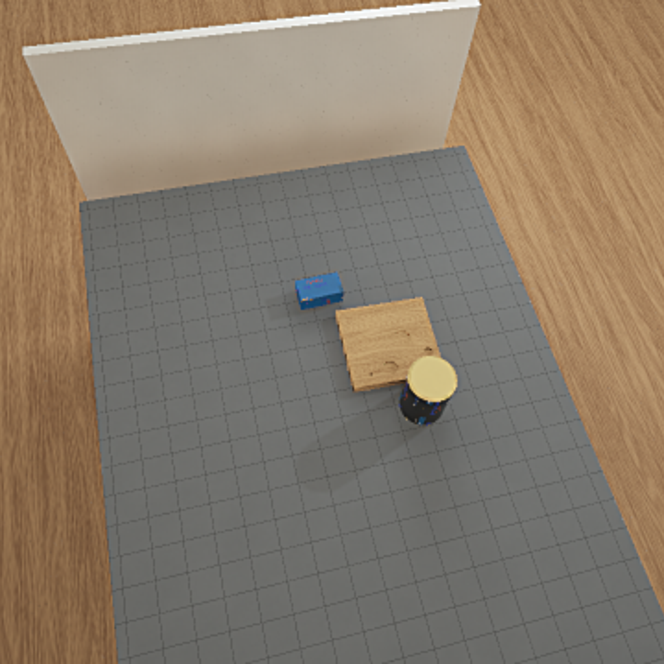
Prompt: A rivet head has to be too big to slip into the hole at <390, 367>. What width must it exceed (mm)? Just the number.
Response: 24

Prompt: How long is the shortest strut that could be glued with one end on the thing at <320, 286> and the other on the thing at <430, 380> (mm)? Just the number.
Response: 192

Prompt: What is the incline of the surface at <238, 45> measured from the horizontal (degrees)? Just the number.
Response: 90

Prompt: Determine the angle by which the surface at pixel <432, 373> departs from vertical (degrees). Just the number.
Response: 90

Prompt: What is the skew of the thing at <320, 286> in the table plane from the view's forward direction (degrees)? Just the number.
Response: 70

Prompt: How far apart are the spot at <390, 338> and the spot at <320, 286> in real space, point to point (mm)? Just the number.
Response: 149

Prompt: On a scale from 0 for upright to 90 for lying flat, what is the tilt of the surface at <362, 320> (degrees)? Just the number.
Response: 90

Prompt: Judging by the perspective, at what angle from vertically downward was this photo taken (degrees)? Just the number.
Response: 28

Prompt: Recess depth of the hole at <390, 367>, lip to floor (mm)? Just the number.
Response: 6

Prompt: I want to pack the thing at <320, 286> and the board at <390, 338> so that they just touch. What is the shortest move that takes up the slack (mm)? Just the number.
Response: 24

